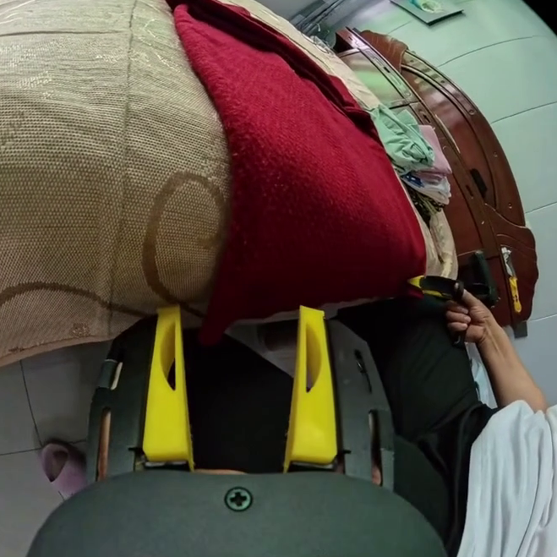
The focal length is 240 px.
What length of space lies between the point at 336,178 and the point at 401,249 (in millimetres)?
235

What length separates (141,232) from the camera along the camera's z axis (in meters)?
0.113

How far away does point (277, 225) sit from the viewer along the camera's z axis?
16.9 cm

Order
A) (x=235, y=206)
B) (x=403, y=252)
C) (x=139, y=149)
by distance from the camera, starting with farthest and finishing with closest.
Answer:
1. (x=403, y=252)
2. (x=235, y=206)
3. (x=139, y=149)

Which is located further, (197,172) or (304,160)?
(304,160)

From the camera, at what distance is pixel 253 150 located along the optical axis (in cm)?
14.4

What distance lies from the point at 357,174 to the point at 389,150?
73.4cm

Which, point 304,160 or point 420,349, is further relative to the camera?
point 420,349

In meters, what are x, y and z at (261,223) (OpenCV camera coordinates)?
(-0.011, -0.037, 0.160)

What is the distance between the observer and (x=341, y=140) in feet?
1.021

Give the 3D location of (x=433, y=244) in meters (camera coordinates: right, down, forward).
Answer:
(0.590, -0.143, 0.820)

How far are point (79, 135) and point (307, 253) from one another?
0.177 m

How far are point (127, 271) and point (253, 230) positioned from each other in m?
0.084

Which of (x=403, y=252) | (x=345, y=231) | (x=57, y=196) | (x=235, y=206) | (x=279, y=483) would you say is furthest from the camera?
(x=403, y=252)

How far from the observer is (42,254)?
0.255 feet

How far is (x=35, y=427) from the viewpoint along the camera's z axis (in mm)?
292

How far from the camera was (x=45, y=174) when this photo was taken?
0.066m

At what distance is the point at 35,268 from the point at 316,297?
23.9 cm

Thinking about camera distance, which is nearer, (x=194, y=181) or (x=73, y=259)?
(x=73, y=259)

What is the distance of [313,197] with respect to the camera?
7.53 inches

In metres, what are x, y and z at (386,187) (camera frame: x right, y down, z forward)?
(0.203, -0.172, 0.414)

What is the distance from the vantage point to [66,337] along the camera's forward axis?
119 millimetres

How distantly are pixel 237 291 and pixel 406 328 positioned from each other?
41.9 cm
